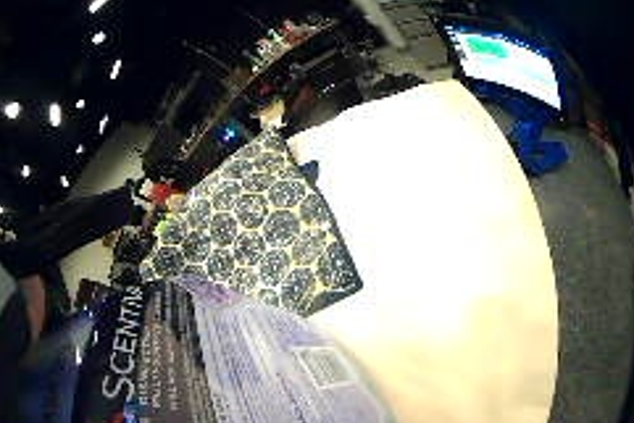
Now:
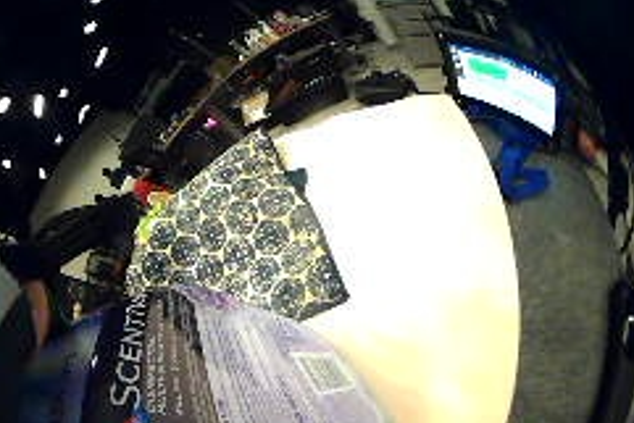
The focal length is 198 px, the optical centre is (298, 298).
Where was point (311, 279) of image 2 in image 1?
[322, 269]
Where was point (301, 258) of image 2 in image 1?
[311, 248]
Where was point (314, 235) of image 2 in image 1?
[325, 223]
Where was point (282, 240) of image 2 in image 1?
[293, 232]
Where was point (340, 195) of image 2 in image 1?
[353, 183]
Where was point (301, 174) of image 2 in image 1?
[313, 167]
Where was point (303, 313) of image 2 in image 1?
[313, 305]
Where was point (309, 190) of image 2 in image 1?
[321, 181]
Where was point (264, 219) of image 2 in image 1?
[274, 211]
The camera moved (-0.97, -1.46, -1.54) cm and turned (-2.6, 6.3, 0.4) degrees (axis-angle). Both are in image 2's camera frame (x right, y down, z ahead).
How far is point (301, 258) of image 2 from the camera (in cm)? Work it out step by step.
In image 1: (311, 248)
Lens distortion: small
With the camera's turn undone = (311, 248) rotated by (2.6, -6.3, -0.4) degrees = (289, 238)
Shift in y = 238 - 258 = -20 px
Pixels from centre = 238 - 298 = -60 px
Depth = (focal length * move down - pixels from centre * move ahead) / shift = (198 * (-1.46) - (-60) * (-1.54)) / (-20) = (-289.08 - 92.4) / (-20) = -381.48 / (-20) = 19.1 cm
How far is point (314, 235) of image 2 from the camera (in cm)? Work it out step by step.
In image 1: (325, 223)
Lens distortion: small
With the camera's turn undone = (325, 223) rotated by (2.6, -6.3, -0.4) degrees = (303, 213)
Shift in y = 213 - 235 = -22 px
Pixels from centre = 213 - 298 = -85 px
Depth = (focal length * move down - pixels from centre * move ahead) / shift = (198 * (-1.46) - (-85) * (-1.54)) / (-22) = (-289.08 - 130.9) / (-22) = -419.98 / (-22) = 19.1 cm
